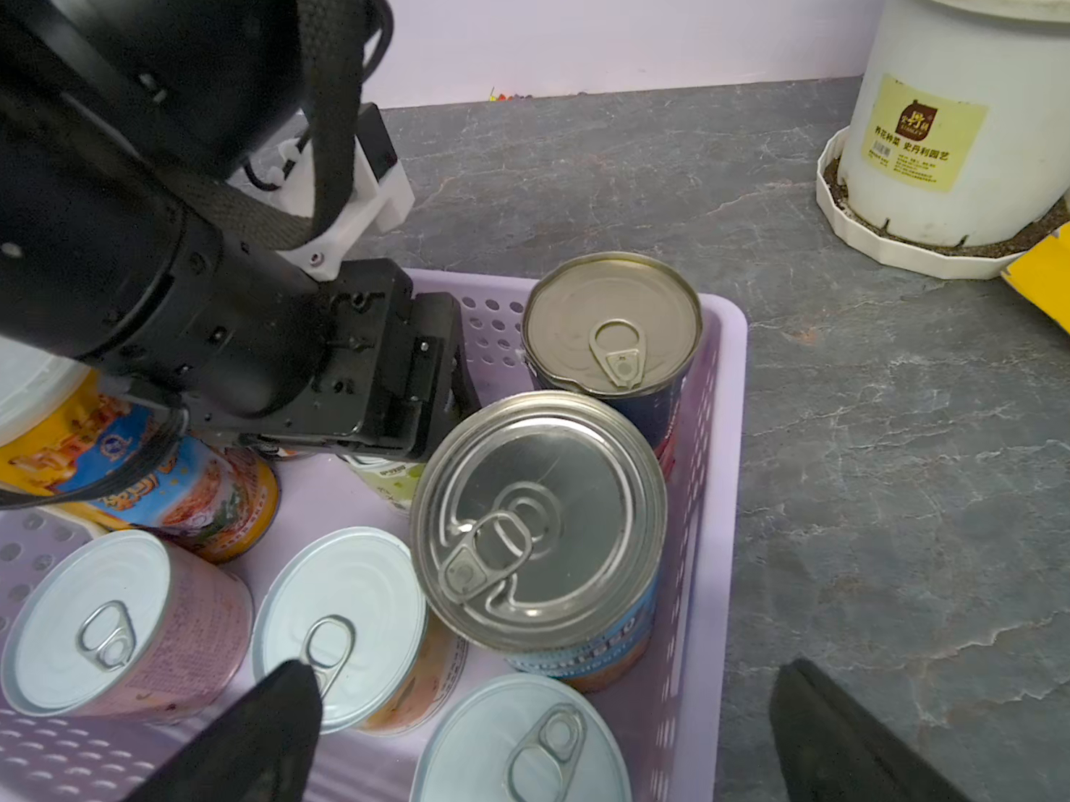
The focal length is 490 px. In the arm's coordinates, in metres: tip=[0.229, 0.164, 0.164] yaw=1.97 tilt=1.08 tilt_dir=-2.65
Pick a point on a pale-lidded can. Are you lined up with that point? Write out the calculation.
Pale-lidded can: pixel (518, 775)
Going straight down, the gripper lands at: (584, 730)
Gap right in the picture ≈ -0.023 m
Gap up in the picture ≈ -0.012 m
Picture right, in the arm's axes = (cos(yaw), sin(yaw)) = (cos(1.97), sin(1.97)) = (-0.389, 0.921)
Picture up, in the arm's axes = (-sin(yaw), cos(yaw)) = (-0.921, -0.389)
Move = gap right · picture right + gap up · picture up = -0.023 · (-0.389, 0.921) + (-0.012) · (-0.921, -0.389) = (0.020, -0.017) m
Target = tip + move = (0.229, 0.164) + (0.020, -0.017) = (0.249, 0.147) m
Distance to move = √(0.020² + (-0.017)²) = 0.026 m
Lined up (within 0.02 m)? 0.026 ≥ 0.02, so no
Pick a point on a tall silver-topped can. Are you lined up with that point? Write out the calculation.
Tall silver-topped can: pixel (538, 518)
Going straight down, the gripper lands at: (584, 730)
Gap right in the picture ≈ -0.008 m
Gap up in the picture ≈ 0.053 m
Picture right, in the arm's axes = (cos(yaw), sin(yaw)) = (cos(1.97), sin(1.97)) = (-0.389, 0.921)
Picture up, in the arm's axes = (-sin(yaw), cos(yaw)) = (-0.921, -0.389)
Move = gap right · picture right + gap up · picture up = -0.008 · (-0.389, 0.921) + 0.053 · (-0.921, -0.389) = (-0.046, -0.028) m
Target = tip + move = (0.229, 0.164) + (-0.046, -0.028) = (0.183, 0.136) m
Distance to move = √((-0.046)² + (-0.028)²) = 0.054 m
Lined up (within 0.02 m)? 0.054 ≥ 0.02, so no
